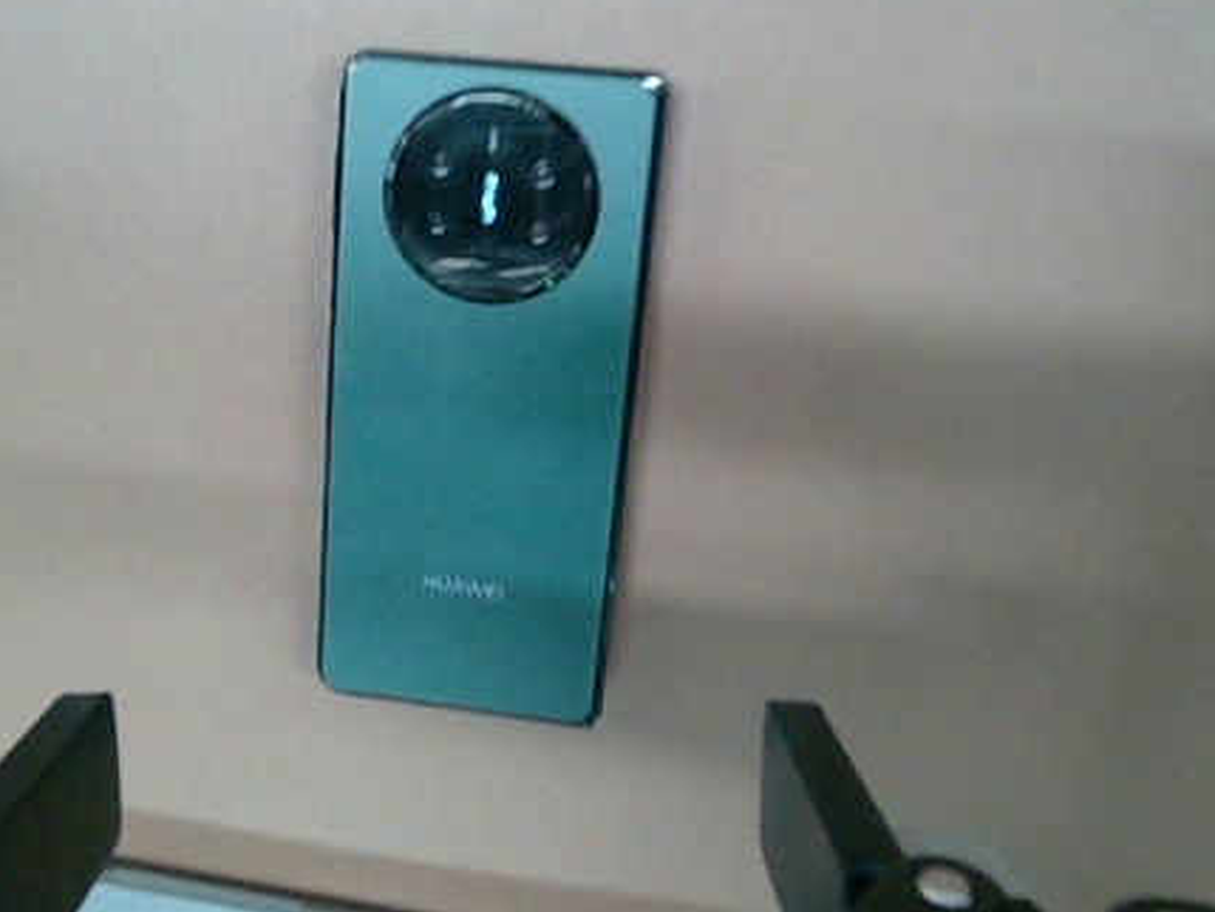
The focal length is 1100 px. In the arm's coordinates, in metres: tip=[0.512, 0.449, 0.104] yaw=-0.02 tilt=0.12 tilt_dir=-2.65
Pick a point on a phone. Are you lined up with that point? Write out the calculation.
Phone: pixel (494, 383)
Where the gripper would land: (518, 507)
Error right in the image ≈ -0.005 m
Error up in the image ≈ 0.030 m
Image right, in the arm's axes = (cos(yaw), sin(yaw)) = (cos(-0.02), sin(-0.02)) = (1.000, -0.020)
Image up, in the arm's axes = (-sin(yaw), cos(yaw)) = (0.020, 1.000)
Move = error right × image right + error up × image up = -0.005 × (1.000, -0.020) + 0.030 × (0.020, 1.000) = (-0.004, 0.030) m
New position = tip + move = (0.512, 0.449) + (-0.004, 0.030) = (0.508, 0.479) m
Distance to move = √((-0.004)² + 0.030²) = 0.030 m
Lined up (within 0.02 m)? 0.030 ≥ 0.02, so no
